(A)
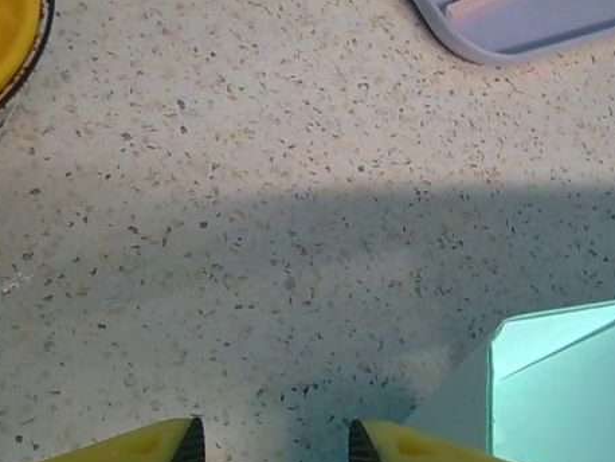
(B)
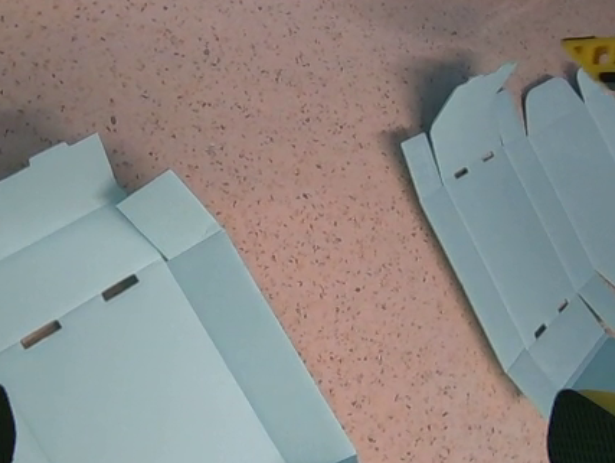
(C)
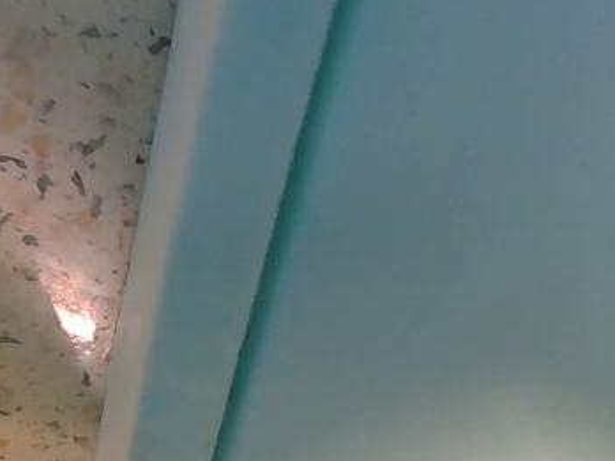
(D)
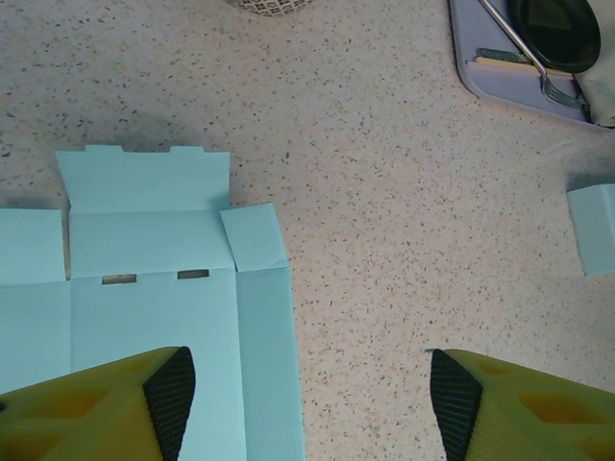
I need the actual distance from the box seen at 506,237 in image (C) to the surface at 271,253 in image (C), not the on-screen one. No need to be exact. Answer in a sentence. The distance is about 2 centimeters.
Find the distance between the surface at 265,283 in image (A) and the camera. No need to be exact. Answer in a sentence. It's about 19 centimeters away.
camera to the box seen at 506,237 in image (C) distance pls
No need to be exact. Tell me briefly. Roughly 7 centimeters from the viewpoint.
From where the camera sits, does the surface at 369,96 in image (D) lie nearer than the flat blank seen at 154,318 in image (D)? No
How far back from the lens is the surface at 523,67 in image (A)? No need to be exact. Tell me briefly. Somewhere near 29 centimeters.
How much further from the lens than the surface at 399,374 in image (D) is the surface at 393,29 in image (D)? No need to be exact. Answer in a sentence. Depth difference is 7 centimeters.
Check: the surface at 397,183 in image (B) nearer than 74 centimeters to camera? Yes
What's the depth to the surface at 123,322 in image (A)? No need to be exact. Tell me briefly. Depth: 17 centimeters.
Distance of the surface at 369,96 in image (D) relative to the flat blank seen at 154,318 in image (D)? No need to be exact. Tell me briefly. About 27 centimeters.
